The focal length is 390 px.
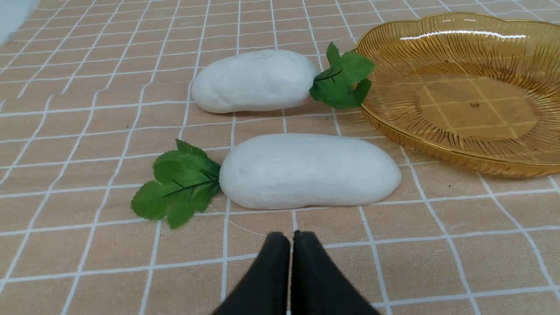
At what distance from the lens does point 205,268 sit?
255 mm

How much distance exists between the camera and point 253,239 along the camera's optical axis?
0.269 m

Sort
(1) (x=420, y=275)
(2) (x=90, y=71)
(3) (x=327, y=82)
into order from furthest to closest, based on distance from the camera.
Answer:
(2) (x=90, y=71), (3) (x=327, y=82), (1) (x=420, y=275)

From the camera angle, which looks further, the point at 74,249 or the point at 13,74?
the point at 13,74

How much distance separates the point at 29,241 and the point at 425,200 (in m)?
0.284

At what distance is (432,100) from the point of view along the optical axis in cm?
37.8

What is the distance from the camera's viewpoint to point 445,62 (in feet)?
1.384

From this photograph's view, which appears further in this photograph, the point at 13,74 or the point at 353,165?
the point at 13,74

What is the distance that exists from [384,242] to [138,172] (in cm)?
20.3

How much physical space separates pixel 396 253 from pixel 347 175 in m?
0.059

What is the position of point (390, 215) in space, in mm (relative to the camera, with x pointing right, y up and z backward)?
(75, -37, -275)

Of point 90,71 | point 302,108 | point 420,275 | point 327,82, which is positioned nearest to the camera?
point 420,275

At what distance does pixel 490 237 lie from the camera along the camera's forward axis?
0.847ft

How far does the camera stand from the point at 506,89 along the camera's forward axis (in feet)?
1.270

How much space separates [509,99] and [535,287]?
8.15 inches

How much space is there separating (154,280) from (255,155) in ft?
0.338

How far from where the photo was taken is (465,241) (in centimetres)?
25.7

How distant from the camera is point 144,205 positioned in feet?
0.929

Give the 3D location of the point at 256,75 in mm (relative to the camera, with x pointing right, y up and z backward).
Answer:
(-22, 75, -340)

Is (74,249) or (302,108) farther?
(302,108)

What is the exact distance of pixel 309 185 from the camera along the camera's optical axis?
0.266m

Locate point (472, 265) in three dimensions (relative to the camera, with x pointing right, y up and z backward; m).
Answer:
(0.117, -0.063, -0.244)

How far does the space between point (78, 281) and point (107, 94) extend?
22.8cm
